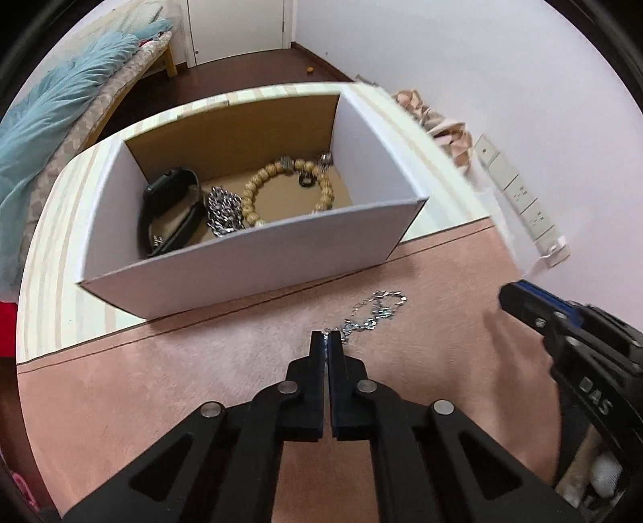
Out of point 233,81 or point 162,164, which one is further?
point 233,81

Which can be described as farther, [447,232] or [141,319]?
[447,232]

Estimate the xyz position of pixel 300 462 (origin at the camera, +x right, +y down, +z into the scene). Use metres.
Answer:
(-0.014, 0.113, 0.115)

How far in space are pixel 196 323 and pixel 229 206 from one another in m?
0.089

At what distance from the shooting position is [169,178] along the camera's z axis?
153mm

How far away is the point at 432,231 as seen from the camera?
0.630 ft

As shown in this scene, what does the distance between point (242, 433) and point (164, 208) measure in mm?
185

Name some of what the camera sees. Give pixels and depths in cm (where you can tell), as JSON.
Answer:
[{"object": "wooden bead bracelet", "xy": [289, 189]}, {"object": "black watch", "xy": [171, 201], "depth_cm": 16.9}, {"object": "silver bracelet", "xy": [223, 209]}, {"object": "silver chain", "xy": [374, 312]}, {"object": "white cardboard box", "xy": [241, 258], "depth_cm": 10.8}]

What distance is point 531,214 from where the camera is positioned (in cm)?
49.7

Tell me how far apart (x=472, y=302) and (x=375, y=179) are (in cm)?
12.0

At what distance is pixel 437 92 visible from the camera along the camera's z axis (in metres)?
0.637

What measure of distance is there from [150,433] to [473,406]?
225mm

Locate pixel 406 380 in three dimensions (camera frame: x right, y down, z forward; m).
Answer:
(0.053, 0.069, 0.141)

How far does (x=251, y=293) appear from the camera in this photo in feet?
0.497

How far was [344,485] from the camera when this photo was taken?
109mm

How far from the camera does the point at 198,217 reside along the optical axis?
164mm

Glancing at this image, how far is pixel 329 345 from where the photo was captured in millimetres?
110

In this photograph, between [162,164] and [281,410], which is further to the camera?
[162,164]
